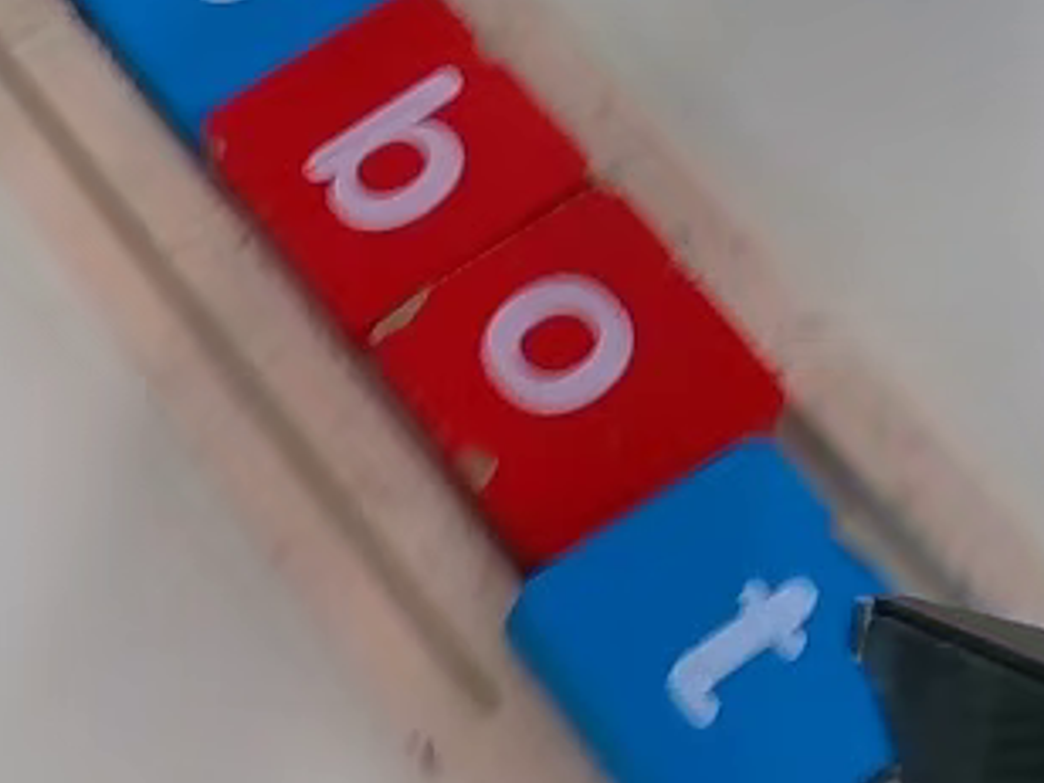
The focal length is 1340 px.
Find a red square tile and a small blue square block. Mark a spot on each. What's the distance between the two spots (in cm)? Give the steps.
Red square tile: pixel (571, 371), depth: about 14.2 cm
Small blue square block: pixel (689, 632), depth: about 13.1 cm
Gap across the image: about 2.9 cm
Depth gap = 14.2 - 13.1 = 1.1 cm
Total distance = sqrt(gap across the image^2 + depth gap^2) = sqrt(2.9^2 + 1.1^2) = 3.1 cm
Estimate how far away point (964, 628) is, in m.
0.089
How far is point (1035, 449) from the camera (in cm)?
14.7
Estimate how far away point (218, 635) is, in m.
0.154
